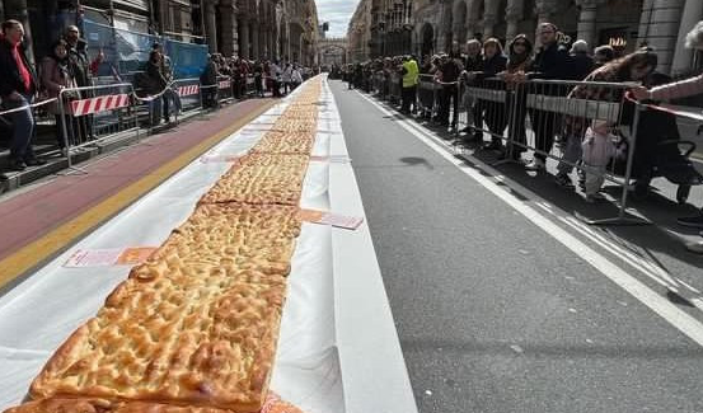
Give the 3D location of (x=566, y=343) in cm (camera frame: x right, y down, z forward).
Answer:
(111, 72, 259)

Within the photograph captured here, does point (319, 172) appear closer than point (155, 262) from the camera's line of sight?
No

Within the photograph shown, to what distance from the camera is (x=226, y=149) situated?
761 cm

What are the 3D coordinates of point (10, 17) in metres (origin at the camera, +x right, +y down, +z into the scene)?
(-7.14, -3.96, 8.58)

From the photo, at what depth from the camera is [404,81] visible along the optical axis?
1446 cm

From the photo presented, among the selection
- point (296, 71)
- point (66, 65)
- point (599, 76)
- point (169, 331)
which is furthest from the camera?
point (296, 71)

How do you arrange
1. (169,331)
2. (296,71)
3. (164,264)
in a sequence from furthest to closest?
(296,71), (164,264), (169,331)

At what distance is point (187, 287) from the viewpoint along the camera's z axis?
2.64m

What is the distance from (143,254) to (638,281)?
350cm

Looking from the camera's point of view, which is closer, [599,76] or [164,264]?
[164,264]

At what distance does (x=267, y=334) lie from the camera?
2204 mm

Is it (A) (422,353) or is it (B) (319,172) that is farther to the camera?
(B) (319,172)

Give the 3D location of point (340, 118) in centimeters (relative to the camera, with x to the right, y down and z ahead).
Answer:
(-37, -251, 1289)

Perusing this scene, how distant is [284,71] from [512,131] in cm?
1960

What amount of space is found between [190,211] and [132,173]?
2358 mm

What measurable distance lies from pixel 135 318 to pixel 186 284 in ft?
1.32

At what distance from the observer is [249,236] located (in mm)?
3448

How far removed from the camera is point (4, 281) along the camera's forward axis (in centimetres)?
290

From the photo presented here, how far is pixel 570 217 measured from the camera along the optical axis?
4.70 metres

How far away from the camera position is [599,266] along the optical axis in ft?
11.8

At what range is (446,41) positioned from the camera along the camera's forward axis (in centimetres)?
4802

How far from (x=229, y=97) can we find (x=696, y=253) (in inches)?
738

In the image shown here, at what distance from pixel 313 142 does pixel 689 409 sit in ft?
21.4
